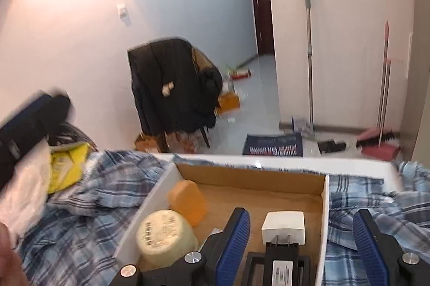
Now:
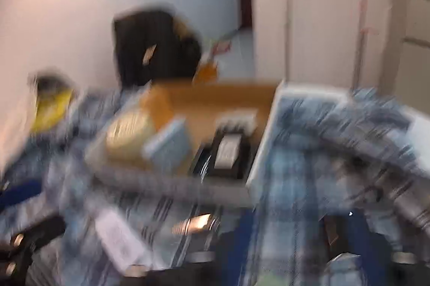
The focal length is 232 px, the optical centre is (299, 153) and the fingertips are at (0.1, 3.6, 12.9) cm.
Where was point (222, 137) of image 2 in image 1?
[275, 253]
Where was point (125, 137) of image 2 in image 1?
[160, 248]
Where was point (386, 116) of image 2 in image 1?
out of view
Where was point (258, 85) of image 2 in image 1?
[303, 175]
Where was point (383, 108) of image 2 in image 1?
out of view
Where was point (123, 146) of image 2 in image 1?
[160, 258]
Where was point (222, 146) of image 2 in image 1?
[276, 266]
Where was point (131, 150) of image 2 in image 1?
[168, 261]
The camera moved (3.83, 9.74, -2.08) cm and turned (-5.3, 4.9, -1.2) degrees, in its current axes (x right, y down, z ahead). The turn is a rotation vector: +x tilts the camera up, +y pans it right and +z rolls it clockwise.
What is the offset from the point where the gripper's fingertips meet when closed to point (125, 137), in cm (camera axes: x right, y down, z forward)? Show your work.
Match in image 1: (160, 248)
Lens distortion: too large to triangulate
Estimated depth ≈ 21.8 cm
Right of the camera ≈ -20.6 cm
Down from the camera ≈ -1.9 cm
From the fingertips = (right, down, depth) - fingertips = (-20.6, -1.9, 21.8) - (0.1, 3.6, 12.9) = (-20.7, -5.5, 8.9) cm
Between the fingers? no
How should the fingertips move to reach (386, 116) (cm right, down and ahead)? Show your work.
Match in image 1: out of view, so can't triangulate
Estimated depth ≈ 28.9 cm
Right of the camera ≈ 11.5 cm
Down from the camera ≈ -5.0 cm
From the fingertips = (right, down, depth) - fingertips = (11.5, -5.0, 28.9) - (0.1, 3.6, 12.9) = (11.4, -8.6, 16.0) cm
Between the fingers? no
